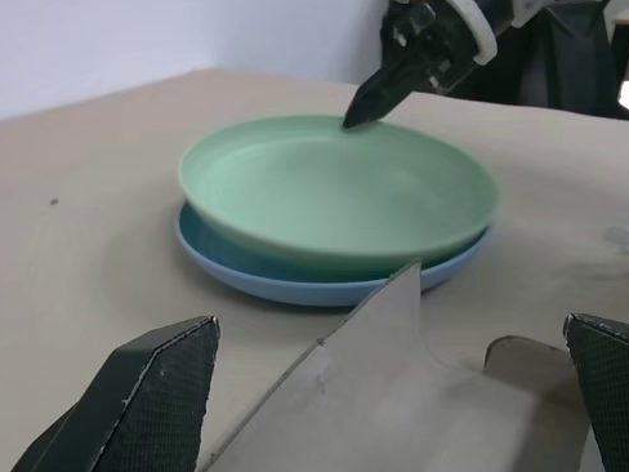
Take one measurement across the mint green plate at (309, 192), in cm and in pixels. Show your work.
Actual span ≈ 18.8 cm
Endpoints: (179, 174), (491, 218)
Span in the image = √((491 - 179)² + (218 - 174)²) = 315 px
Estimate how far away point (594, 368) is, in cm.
9.1
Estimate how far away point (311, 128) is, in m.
0.384
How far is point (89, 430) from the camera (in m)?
0.061
